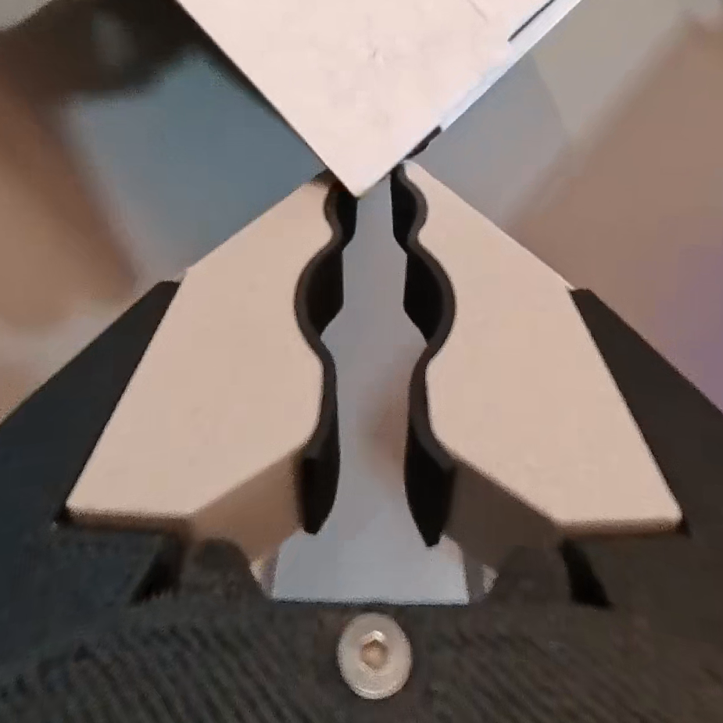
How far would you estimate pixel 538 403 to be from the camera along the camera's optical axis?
0.257 ft

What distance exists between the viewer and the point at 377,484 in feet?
0.67

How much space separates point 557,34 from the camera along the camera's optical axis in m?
0.24

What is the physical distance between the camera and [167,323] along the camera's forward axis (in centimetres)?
8.9

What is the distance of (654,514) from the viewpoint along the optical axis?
0.225 feet

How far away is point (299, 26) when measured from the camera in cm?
11.0

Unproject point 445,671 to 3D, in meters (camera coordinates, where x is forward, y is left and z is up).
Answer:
(0.056, -0.007, -0.023)

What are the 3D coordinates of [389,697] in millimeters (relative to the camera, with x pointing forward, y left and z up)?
(56, -2, -24)

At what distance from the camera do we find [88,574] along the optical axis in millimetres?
66

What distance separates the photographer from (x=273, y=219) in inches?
4.21

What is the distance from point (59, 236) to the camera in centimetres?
17.3
